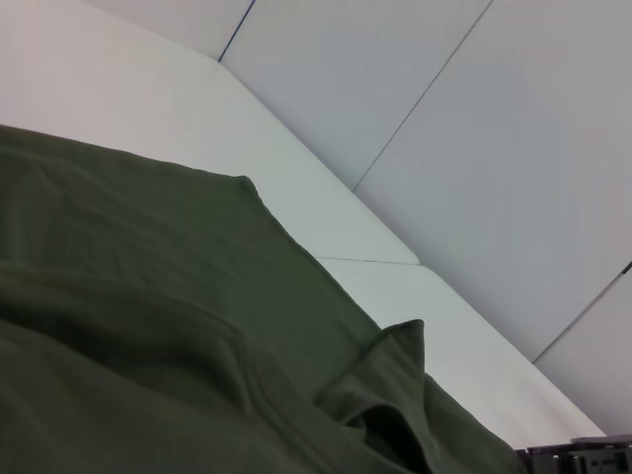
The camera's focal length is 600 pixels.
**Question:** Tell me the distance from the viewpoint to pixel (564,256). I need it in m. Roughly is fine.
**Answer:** Roughly 0.83 metres.

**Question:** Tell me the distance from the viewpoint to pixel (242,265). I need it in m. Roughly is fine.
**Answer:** Roughly 0.52 metres.

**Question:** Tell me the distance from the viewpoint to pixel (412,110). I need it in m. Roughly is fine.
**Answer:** Roughly 0.97 metres.

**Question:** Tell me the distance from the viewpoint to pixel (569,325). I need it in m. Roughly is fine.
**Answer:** Roughly 0.83 metres.

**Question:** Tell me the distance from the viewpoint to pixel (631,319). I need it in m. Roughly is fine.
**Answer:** Roughly 0.79 metres.

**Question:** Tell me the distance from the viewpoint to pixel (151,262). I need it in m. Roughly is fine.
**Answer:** Roughly 0.44 metres.

